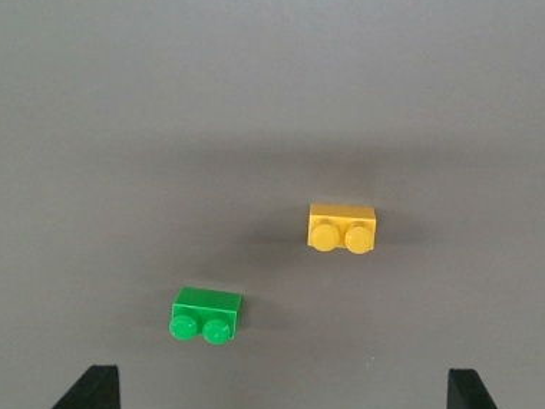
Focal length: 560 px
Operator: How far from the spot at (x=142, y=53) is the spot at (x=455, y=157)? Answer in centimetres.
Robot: 31.3
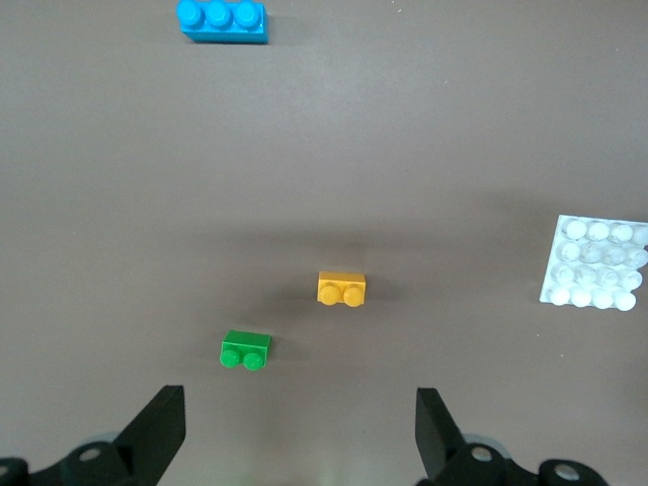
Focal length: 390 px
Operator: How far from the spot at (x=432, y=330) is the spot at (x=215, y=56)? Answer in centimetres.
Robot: 47.4
